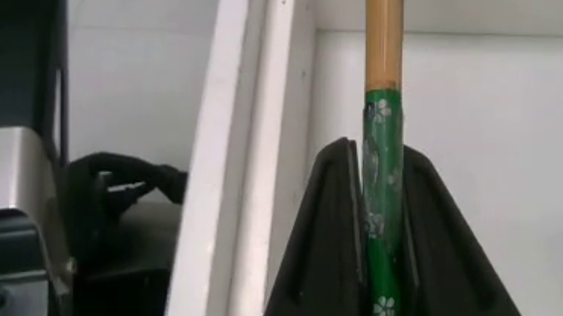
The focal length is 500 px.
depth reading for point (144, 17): 105.0 centimeters
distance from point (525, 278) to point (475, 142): 12.0 centimeters
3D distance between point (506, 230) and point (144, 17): 87.7 centimeters
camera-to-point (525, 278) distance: 36.2 centimeters
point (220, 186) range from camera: 25.0 centimeters
